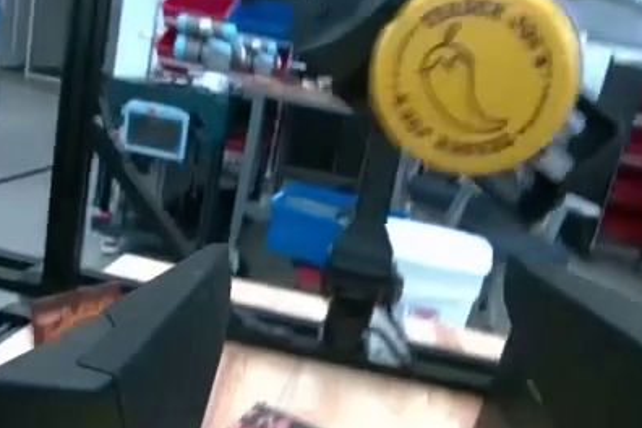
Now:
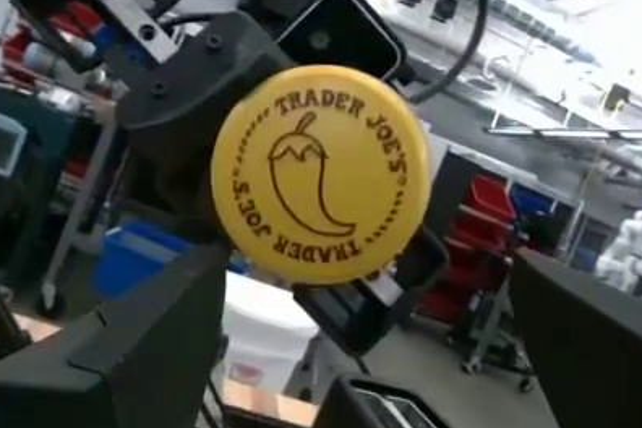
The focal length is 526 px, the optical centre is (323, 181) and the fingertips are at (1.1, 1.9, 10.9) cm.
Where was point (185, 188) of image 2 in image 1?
[357, 95]
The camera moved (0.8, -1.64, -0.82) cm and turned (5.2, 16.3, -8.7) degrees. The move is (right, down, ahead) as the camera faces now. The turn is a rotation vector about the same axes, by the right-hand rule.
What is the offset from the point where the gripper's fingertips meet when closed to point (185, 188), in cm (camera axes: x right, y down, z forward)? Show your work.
In image 1: (357, 95)
Lens distortion: small
With the camera's turn undone = (357, 95) rotated by (-5.2, -16.3, 8.7) degrees = (216, 137)
Disparity in y = 137 - 188 = -51 px
Pixels from centre = 137 - 181 = -44 px
Depth = (focal length * move down - pixels from centre * move ahead) / disparity = (526 * (-1.64) - (-44) * (-0.82)) / (-51) = (-862.64 - 36.08) / (-51) = -898.72 / (-51) = 17.6 cm
Right of the camera = (x - centre x) * depth / focal length = (185 - 323) * 17.6 / 526 = -4.6 cm
Down from the camera = (y - centre y) * depth / focal length = (188 - 181) * 17.6 / 526 = 0.2 cm
From the fingertips = (right, down, depth) - fingertips = (-4.6, 0.2, 17.6) - (1.1, 1.9, 10.9) = (-5.7, -1.7, 6.7) cm
Would closing now pinch that exact spot? no
